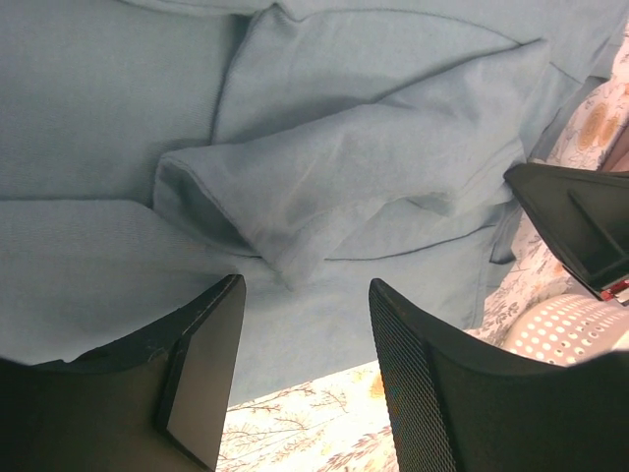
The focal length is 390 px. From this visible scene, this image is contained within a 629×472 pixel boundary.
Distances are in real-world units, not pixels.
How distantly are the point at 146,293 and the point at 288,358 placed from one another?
0.10 m

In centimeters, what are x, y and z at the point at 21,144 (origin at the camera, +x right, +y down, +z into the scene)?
(-7.7, -2.6, 10.3)

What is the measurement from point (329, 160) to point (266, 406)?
0.507 feet

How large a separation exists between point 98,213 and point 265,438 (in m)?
0.18

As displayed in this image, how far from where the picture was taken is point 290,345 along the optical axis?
0.21m

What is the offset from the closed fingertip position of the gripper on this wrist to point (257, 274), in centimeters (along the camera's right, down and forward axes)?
(-2.0, -0.3, 1.8)

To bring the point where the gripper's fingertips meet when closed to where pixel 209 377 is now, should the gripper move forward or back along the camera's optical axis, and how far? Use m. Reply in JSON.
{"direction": "back", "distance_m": 0.045}

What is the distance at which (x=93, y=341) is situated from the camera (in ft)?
0.47

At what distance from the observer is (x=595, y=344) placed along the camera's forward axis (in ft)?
1.22

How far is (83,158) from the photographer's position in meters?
0.11

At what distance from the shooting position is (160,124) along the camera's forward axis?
0.397ft

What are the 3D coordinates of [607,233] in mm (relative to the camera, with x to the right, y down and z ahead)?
(178, -4, 225)

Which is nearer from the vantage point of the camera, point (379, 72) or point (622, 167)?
point (379, 72)

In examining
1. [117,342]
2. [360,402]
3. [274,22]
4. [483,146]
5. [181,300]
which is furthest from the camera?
[360,402]

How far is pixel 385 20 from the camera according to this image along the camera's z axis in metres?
0.15

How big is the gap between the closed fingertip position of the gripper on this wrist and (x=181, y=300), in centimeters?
5.0

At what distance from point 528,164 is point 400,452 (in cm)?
19.9

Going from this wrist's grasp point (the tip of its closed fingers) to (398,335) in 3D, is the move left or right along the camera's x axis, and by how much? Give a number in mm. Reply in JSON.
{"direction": "right", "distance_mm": 25}

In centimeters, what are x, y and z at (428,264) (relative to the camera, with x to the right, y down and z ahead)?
(8.1, 1.6, 25.5)

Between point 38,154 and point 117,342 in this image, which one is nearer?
point 117,342

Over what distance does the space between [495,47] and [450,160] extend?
70 mm

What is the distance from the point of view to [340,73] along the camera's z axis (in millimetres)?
151

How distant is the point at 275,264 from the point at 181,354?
81mm

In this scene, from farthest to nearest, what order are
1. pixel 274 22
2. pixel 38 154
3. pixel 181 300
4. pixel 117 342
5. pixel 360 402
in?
1. pixel 360 402
2. pixel 181 300
3. pixel 274 22
4. pixel 38 154
5. pixel 117 342

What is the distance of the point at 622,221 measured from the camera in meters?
0.22

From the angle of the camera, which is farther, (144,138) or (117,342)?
(144,138)

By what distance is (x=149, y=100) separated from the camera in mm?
116
